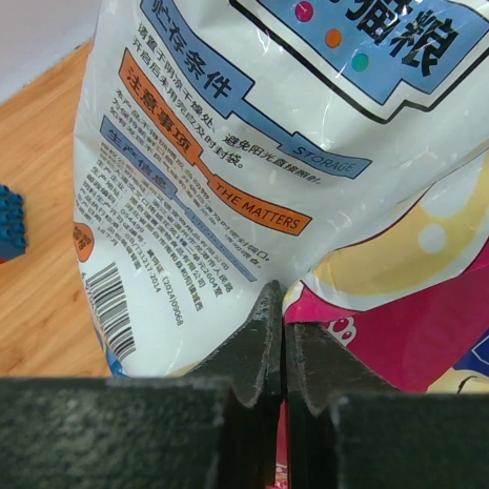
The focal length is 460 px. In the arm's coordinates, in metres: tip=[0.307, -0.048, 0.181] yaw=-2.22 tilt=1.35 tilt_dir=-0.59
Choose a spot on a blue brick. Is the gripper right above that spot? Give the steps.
Blue brick: at (0, 226)
Going straight down, the gripper lands at: (284, 294)
Gap right in the image ~ -0.287 m
Gap up in the image ~ 0.129 m
Image right, in the arm's axes = (cos(yaw), sin(yaw)) = (cos(-2.22), sin(-2.22)) = (-0.605, -0.797)
Image up, in the arm's axes = (-sin(yaw), cos(yaw)) = (0.797, -0.605)
Move = gap right * image right + gap up * image up = -0.287 * (-0.605, -0.797) + 0.129 * (0.797, -0.605) = (0.276, 0.151) m
Target = tip + move = (0.307, -0.048) + (0.276, 0.151) = (0.583, 0.103) m
Length of the move = sqrt(0.276**2 + 0.151**2) = 0.315 m
Lined up (within 0.02 m)? 0.315 >= 0.02, so no
